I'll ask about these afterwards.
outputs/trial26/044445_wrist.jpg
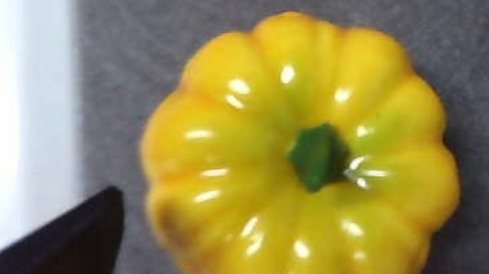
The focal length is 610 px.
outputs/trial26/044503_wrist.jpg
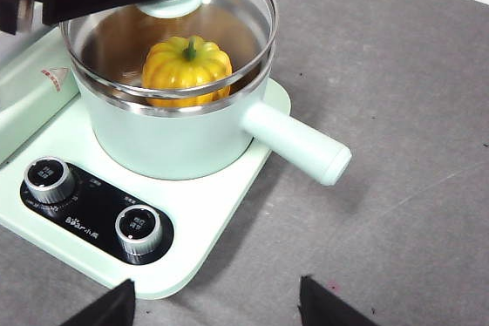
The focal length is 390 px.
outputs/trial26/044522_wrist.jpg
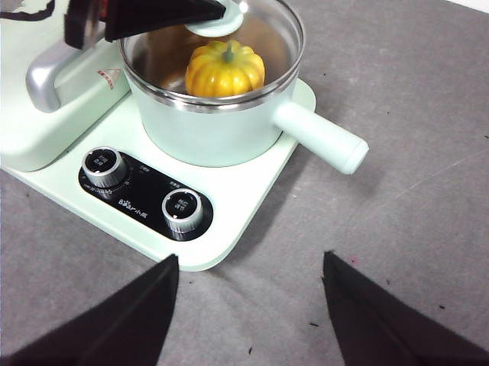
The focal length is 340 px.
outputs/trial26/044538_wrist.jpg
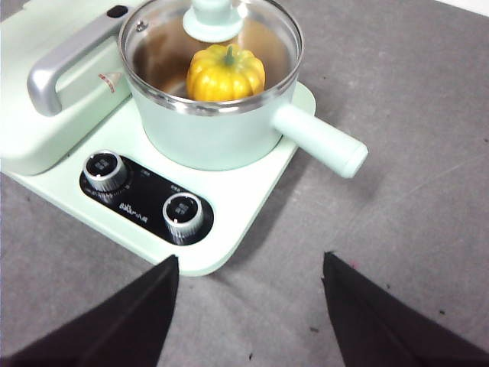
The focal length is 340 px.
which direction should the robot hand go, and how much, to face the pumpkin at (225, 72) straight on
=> Shift 24 mm to the left and 50 mm up.
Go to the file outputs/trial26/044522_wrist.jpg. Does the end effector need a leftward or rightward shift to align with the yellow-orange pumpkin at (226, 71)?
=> I'd say left.
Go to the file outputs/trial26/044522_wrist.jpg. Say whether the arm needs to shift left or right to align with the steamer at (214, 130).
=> Left.
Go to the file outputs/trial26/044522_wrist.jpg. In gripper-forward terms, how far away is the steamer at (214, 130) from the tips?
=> 176 mm more.
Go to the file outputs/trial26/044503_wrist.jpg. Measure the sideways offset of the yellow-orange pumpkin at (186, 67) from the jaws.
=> Something like 26 mm to the left.
